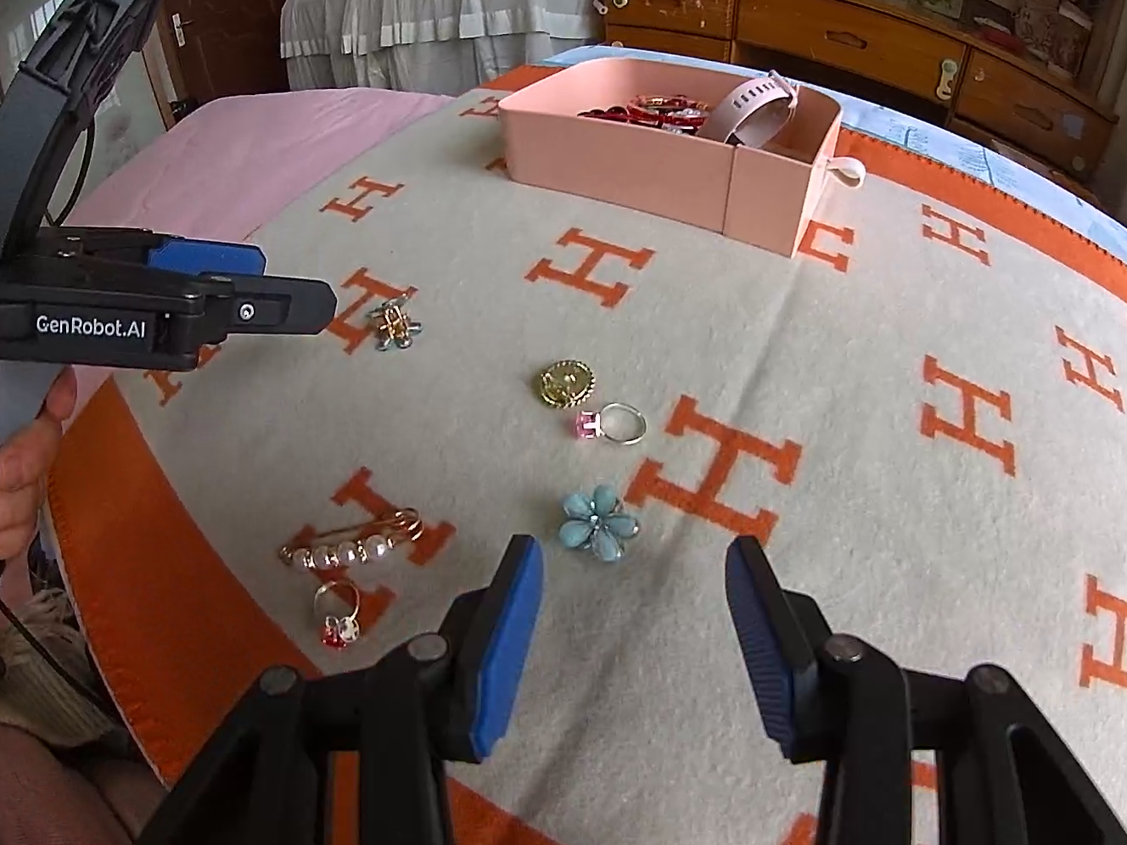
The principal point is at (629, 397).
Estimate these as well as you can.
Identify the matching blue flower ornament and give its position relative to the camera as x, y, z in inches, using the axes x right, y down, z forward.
(-0.3, 1.2, 5.4)

